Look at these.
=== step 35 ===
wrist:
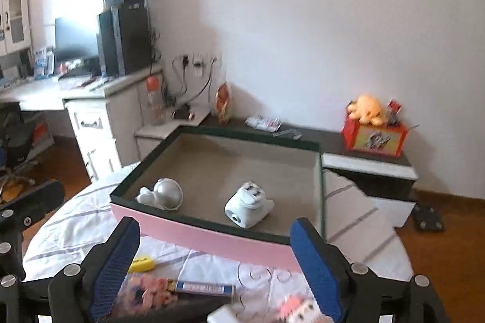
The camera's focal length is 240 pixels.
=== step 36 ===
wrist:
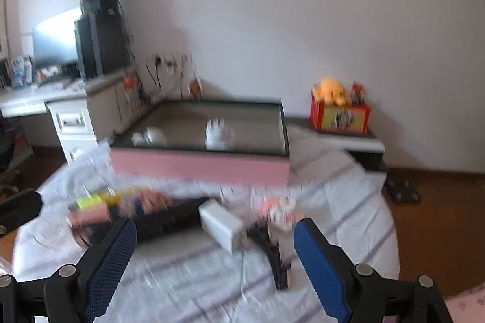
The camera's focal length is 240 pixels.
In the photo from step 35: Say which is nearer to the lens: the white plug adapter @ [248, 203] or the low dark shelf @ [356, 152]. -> The white plug adapter sits closer.
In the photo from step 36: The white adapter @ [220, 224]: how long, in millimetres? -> Looks like 66 mm.
